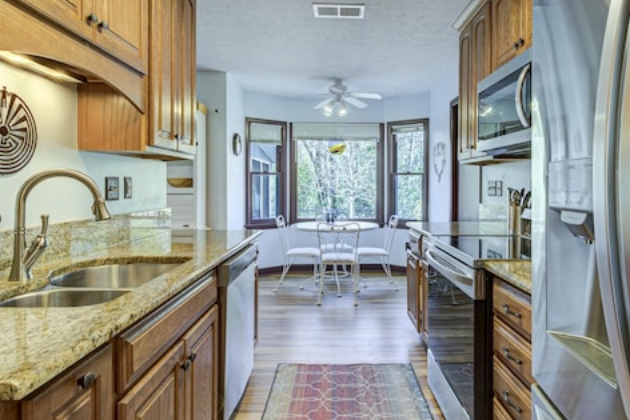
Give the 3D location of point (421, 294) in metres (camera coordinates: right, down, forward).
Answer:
(0.77, 0.61, 2.91)

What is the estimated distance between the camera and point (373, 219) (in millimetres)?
5904

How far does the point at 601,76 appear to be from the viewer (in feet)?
1.99

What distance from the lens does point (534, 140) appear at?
0.97 metres

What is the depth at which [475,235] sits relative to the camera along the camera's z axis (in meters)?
2.52

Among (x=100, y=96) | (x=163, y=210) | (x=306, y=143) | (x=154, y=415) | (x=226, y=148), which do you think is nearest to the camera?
(x=154, y=415)

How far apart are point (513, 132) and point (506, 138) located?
0.07m

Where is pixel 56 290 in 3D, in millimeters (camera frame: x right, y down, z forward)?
(-874, 272, 1450)

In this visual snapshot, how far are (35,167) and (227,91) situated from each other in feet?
10.7

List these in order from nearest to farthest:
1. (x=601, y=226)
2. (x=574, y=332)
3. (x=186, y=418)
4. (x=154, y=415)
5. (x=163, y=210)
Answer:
(x=601, y=226) < (x=574, y=332) < (x=154, y=415) < (x=186, y=418) < (x=163, y=210)

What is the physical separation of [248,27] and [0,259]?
2530 mm

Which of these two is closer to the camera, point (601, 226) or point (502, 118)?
point (601, 226)

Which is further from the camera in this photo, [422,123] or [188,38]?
[422,123]

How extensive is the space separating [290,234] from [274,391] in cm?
346

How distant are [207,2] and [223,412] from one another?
8.53 feet

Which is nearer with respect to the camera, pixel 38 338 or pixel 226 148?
pixel 38 338

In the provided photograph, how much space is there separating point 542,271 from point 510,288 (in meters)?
0.56

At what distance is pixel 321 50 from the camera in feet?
12.5

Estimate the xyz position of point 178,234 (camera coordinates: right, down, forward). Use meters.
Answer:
(-0.91, 0.16, 2.80)

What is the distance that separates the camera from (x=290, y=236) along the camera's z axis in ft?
19.2

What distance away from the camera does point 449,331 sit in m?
2.04

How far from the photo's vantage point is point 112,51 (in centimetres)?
163

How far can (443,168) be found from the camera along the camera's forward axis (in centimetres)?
498
